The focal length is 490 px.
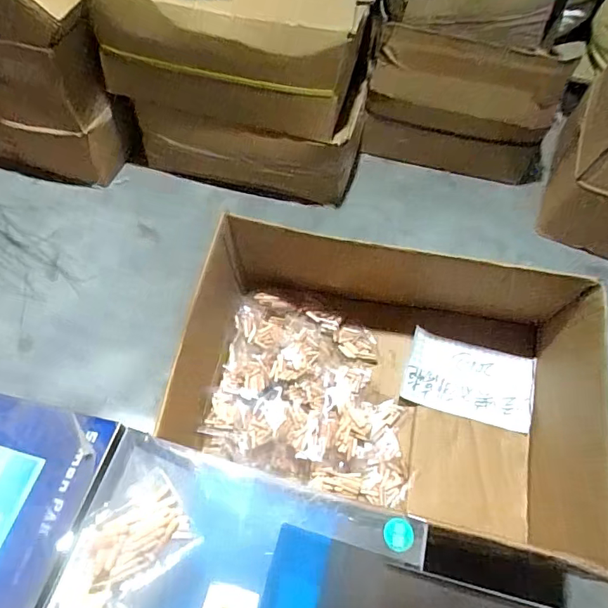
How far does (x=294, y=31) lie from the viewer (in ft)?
2.582

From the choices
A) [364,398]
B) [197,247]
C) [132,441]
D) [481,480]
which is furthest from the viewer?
[197,247]

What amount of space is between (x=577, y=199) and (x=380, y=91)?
44.8 cm

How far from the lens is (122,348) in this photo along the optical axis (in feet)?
2.929

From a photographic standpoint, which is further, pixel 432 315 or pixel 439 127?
pixel 439 127

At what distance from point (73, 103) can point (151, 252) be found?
1.039ft

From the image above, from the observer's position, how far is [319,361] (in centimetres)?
85.6

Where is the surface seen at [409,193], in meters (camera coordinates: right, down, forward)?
(0.241, -0.253, 1.109)

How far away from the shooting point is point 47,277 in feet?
3.186

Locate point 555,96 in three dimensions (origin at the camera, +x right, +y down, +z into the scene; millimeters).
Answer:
(475, -393, 923)

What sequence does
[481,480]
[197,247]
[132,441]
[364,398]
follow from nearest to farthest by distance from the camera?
[132,441]
[481,480]
[364,398]
[197,247]

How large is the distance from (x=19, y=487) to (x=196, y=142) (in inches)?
29.56

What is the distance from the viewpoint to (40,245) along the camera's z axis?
39.77 inches

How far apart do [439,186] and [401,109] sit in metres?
0.204

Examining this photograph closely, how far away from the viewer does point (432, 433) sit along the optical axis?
0.809 meters

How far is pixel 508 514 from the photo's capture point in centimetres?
73.5

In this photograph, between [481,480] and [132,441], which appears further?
[481,480]

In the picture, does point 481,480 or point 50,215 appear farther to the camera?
point 50,215

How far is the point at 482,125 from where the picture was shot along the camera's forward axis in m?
1.012

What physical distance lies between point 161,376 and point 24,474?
0.405m

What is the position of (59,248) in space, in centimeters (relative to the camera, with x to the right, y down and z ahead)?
(-52.0, -11.7, 101.0)

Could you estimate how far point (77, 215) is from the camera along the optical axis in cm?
105.5

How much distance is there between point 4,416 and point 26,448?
0.175 ft
